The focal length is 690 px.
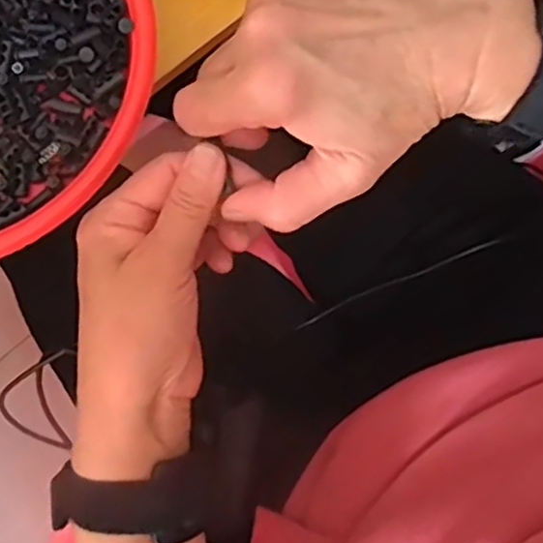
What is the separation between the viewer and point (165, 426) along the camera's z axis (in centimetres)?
29.7

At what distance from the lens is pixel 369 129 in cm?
26.5

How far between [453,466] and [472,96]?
17.1 cm

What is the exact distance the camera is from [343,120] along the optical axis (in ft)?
0.86

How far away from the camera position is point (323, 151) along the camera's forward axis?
10.72 inches

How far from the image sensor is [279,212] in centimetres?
28.0

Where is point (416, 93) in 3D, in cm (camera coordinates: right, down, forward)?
(5.5, -6.8, 26.4)

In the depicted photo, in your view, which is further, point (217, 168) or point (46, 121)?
point (46, 121)

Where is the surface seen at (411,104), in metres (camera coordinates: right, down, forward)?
(0.053, -0.065, 0.266)

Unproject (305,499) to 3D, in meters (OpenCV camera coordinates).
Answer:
(0.016, 0.117, 0.389)

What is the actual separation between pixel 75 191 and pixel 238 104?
0.432 ft

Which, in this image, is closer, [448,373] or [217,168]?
[217,168]

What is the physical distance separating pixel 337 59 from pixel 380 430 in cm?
20.3

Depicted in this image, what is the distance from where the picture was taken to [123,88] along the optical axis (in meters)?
0.36

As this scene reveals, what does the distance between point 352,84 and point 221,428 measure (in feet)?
0.58

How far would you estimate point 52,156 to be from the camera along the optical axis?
361 millimetres

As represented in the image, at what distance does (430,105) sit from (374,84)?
26 mm

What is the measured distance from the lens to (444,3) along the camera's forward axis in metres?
0.26

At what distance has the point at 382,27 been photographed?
257 mm

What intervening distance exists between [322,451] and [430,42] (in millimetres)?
227
